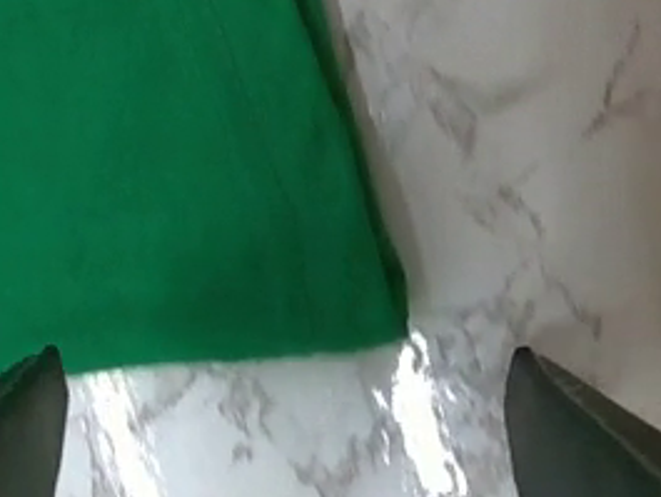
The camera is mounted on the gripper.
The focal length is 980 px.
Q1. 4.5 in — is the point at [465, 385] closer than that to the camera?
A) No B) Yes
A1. A

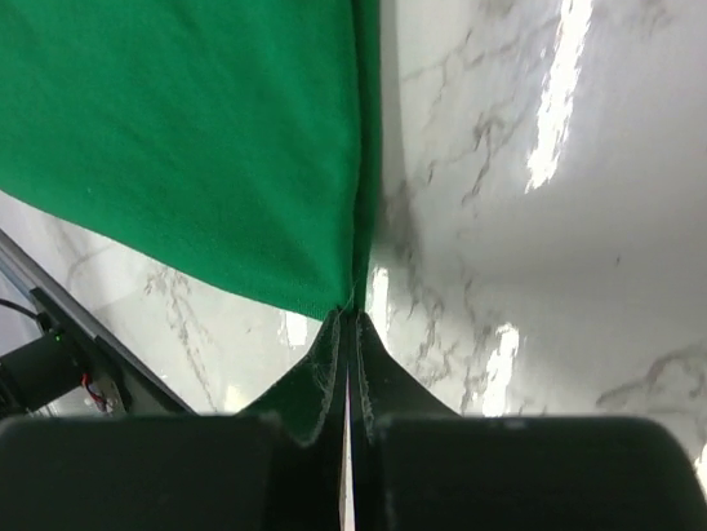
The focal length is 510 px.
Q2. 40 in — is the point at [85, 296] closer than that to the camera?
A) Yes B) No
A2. A

